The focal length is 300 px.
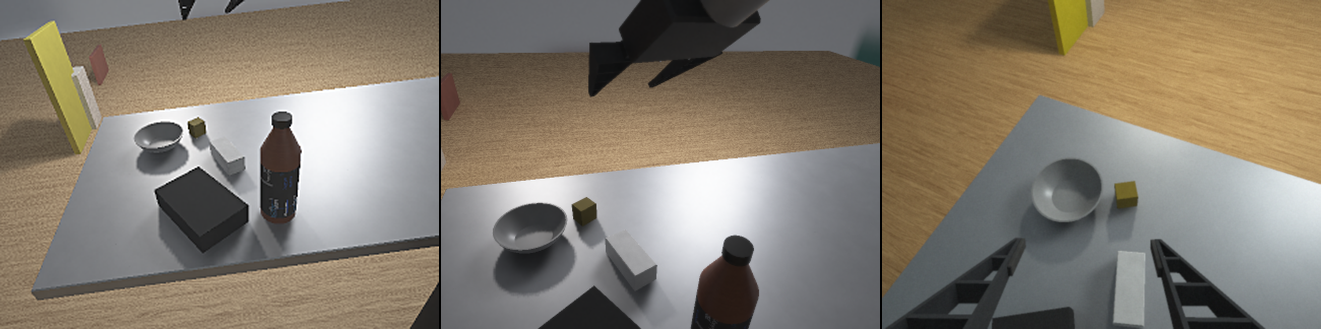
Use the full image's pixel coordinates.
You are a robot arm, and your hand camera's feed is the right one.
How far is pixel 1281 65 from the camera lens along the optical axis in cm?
158.9

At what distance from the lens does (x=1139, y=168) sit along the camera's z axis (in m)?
0.564

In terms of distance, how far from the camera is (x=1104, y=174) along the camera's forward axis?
562mm

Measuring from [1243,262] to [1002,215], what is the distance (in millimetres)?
405

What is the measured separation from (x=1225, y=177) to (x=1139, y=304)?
27.6cm

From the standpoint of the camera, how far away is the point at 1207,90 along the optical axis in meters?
1.528

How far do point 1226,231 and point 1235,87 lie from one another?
124.5 cm

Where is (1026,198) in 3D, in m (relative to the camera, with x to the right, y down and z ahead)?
(-0.136, 0.062, 0.545)

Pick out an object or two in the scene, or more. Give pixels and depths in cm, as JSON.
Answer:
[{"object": "block", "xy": [1129, 290], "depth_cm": 41.9}, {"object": "bowl", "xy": [1067, 189], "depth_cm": 54.5}]

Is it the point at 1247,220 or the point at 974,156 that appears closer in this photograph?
the point at 1247,220

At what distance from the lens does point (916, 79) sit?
171.3 cm

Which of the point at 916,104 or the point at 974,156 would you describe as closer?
the point at 974,156

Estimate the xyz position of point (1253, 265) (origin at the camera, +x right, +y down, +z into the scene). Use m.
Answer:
(0.233, 0.155, 0.460)

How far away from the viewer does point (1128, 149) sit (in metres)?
0.588

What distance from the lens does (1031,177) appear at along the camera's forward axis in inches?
22.39

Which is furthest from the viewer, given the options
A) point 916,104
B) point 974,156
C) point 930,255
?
point 916,104

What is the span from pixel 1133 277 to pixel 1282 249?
244 millimetres

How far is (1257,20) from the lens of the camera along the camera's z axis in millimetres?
1800
